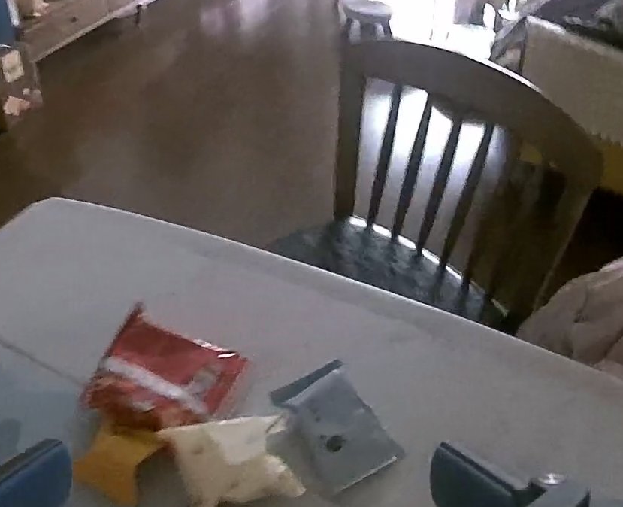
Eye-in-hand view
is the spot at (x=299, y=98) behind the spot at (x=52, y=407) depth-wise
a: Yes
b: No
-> a: Yes
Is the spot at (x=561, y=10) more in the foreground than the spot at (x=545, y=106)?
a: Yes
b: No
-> b: No
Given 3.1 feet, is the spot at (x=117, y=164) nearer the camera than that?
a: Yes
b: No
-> b: No
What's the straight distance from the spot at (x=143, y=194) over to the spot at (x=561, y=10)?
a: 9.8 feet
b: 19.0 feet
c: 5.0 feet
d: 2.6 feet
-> c: 5.0 feet
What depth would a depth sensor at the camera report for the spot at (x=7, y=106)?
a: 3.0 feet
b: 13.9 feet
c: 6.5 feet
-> c: 6.5 feet
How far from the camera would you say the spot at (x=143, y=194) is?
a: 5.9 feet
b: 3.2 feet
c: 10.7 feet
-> a: 5.9 feet
